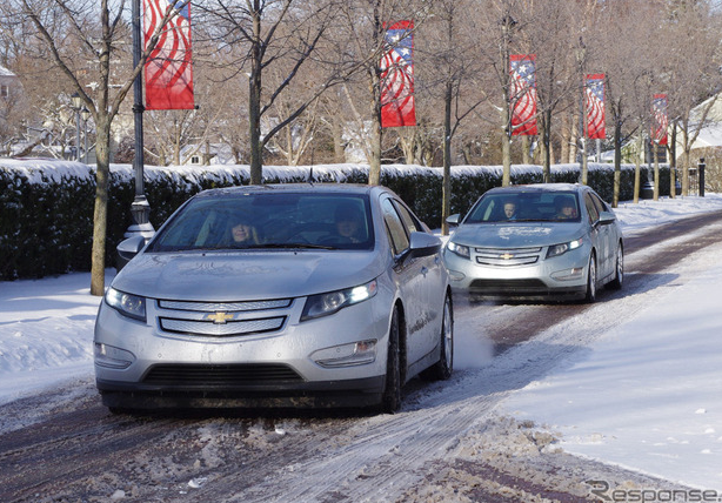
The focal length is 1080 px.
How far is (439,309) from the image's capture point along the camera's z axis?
8.55 meters

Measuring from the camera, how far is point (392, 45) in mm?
20389

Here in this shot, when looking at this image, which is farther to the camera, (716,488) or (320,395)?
(320,395)

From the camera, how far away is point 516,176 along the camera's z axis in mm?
39834

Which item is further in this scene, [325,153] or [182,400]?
[325,153]

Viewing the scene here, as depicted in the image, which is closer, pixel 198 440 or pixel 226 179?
pixel 198 440

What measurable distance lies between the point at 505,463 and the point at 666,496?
943 millimetres

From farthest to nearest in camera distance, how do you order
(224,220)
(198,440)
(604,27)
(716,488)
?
(604,27)
(224,220)
(198,440)
(716,488)

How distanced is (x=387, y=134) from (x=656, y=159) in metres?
14.1

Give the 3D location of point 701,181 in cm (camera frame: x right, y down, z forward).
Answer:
(1994, -410, 6359)

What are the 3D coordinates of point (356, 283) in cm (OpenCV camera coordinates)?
(-3, 20, 671)

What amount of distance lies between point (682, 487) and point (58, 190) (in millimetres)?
12869

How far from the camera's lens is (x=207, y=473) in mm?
5592

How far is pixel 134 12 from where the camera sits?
14.3 meters

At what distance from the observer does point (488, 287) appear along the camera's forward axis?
46.3 feet

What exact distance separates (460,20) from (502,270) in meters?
16.2

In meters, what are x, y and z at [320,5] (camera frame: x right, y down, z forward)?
(-0.78, -4.71, 20.76)

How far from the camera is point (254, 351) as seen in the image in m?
6.32

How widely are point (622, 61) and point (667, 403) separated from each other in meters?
41.7

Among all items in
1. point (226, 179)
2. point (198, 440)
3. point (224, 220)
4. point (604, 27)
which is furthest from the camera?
point (604, 27)

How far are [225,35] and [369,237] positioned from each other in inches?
398

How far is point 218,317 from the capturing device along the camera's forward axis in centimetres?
638

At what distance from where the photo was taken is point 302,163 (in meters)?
57.3
